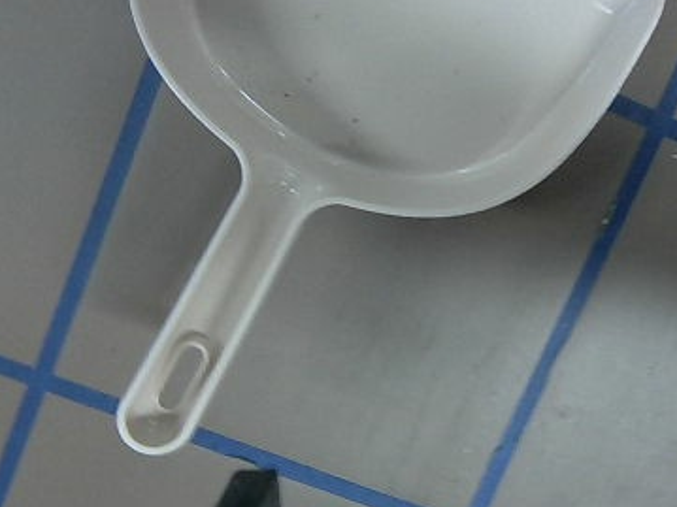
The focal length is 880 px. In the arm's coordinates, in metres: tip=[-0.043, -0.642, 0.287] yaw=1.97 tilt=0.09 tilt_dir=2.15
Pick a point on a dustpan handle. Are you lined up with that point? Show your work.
Dustpan handle: at (172, 389)
Where the gripper would land: (452, 235)
Offset right in the image ≈ -0.126 m
Offset up in the image ≈ -0.054 m
Image right, in the arm's axes = (cos(yaw), sin(yaw)) = (cos(1.97), sin(1.97)) = (-0.389, 0.921)
Image up, in the arm's axes = (-sin(yaw), cos(yaw)) = (-0.921, -0.389)
Move = offset right × image right + offset up × image up = -0.126 × (-0.389, 0.921) + (-0.054) × (-0.921, -0.389) = (0.099, -0.095) m
Target = tip + move = (-0.043, -0.642) + (0.099, -0.095) = (0.056, -0.737) m
Length of the move = √(0.099² + (-0.095)²) = 0.137 m
Lined up (within 0.02 m)? 0.137 ≥ 0.02, so no
